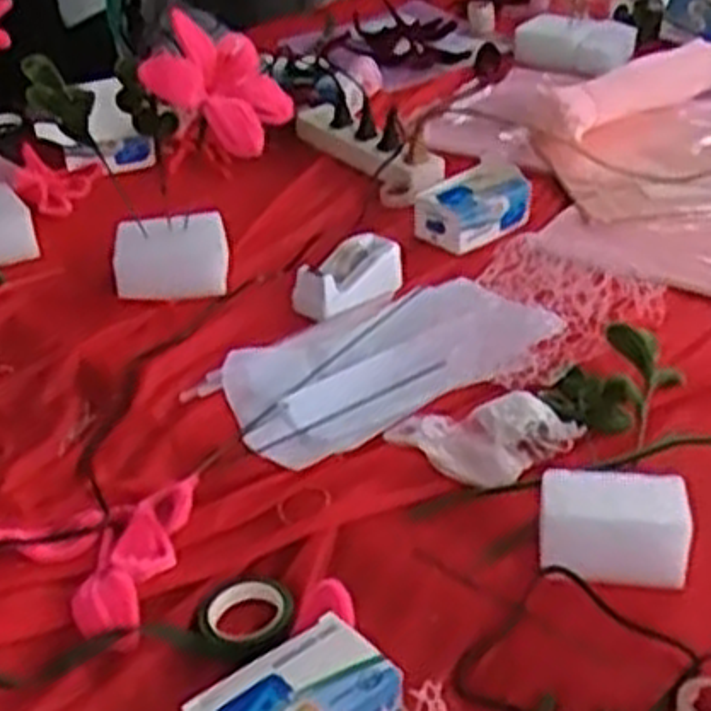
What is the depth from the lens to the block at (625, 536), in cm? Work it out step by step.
Edges: (539, 529), (694, 529)
Physical size parallel to the image plane ≈ 9.6 cm
Apparent size = 694 - 539 = 155 px
Focal length ≈ 1170 px
Depth = focal length × physical size / apparent size = 1170 × 9.6 / 155 = 72.5 cm
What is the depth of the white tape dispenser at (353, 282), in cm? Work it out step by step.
Edges: (291, 295), (401, 255)
Physical size parallel to the image plane ≈ 10.6 cm
Apparent size = √((401 - 291)² + (295 - 255)²) = 117 px
Depth = focal length × physical size / apparent size = 1170 × 10.6 / 117 = 106.0 cm
